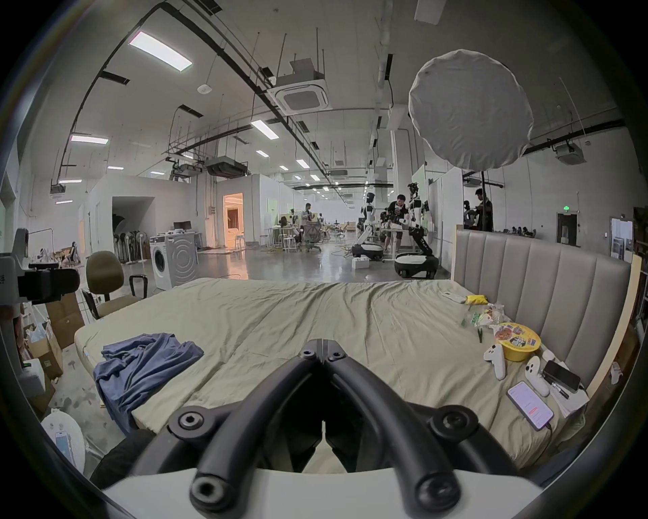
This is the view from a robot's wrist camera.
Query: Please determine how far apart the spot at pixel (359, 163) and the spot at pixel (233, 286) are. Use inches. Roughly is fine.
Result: 310 in.
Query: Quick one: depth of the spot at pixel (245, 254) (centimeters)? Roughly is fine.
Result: 579 cm.
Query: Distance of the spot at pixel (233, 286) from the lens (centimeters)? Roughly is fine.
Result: 118 cm.
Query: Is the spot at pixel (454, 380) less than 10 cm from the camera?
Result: No.
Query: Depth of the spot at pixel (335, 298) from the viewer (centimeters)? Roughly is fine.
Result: 98 cm.
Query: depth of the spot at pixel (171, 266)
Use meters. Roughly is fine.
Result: 2.17 m.
